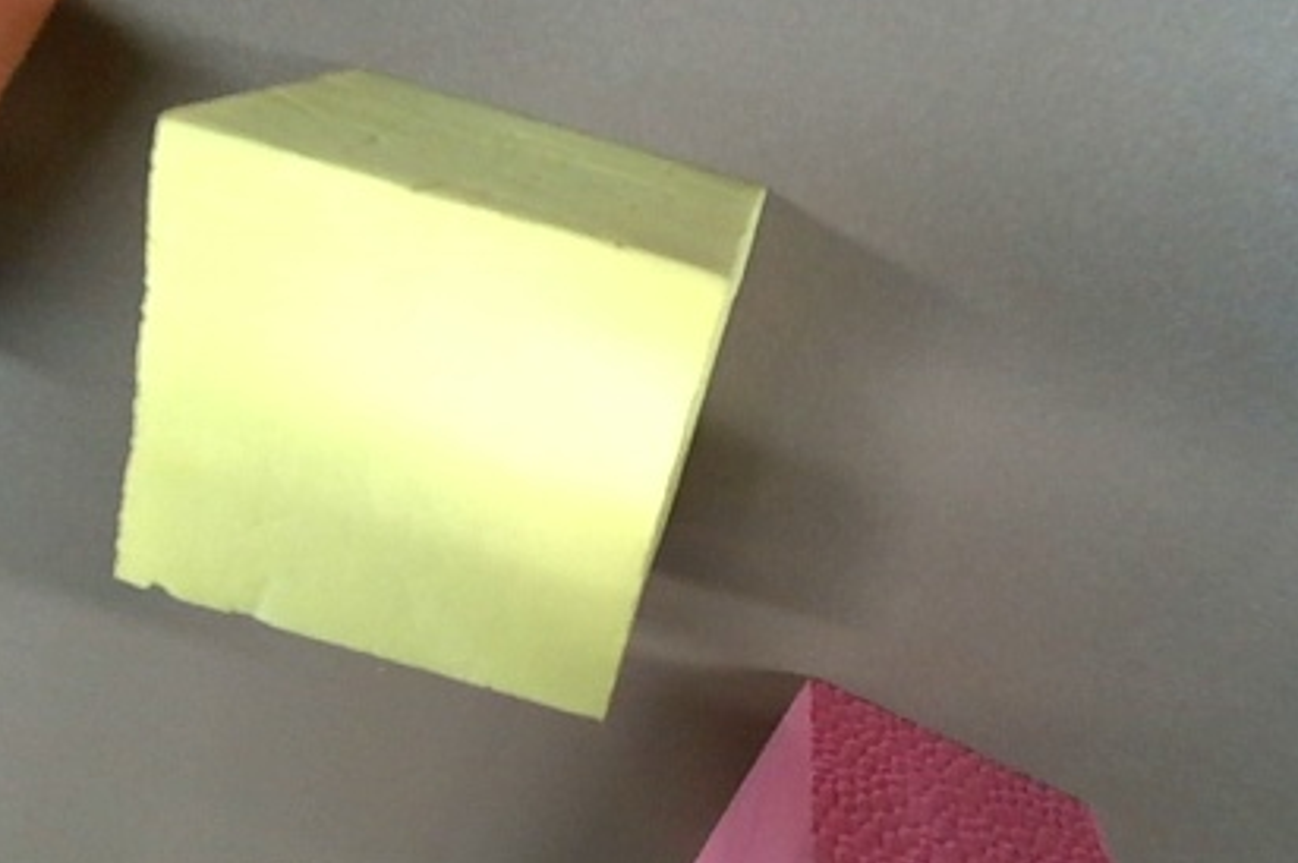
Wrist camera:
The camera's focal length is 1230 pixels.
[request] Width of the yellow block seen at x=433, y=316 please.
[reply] 6.2cm
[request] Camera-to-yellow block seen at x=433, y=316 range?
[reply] 13.5cm
